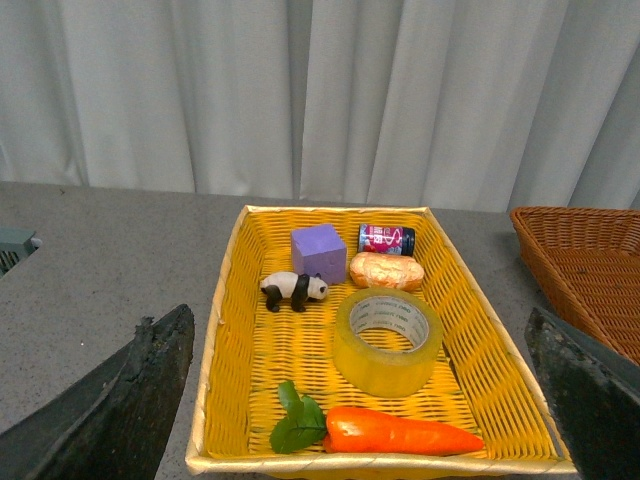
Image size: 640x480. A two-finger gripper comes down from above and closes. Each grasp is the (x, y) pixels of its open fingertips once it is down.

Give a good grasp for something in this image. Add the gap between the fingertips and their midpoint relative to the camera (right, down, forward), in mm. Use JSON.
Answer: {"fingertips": [[287, 264], [350, 270]], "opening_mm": 80, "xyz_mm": [-2, 27, 507]}

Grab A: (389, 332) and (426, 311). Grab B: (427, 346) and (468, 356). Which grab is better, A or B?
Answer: A

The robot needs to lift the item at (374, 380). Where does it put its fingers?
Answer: [[407, 348], [447, 357]]

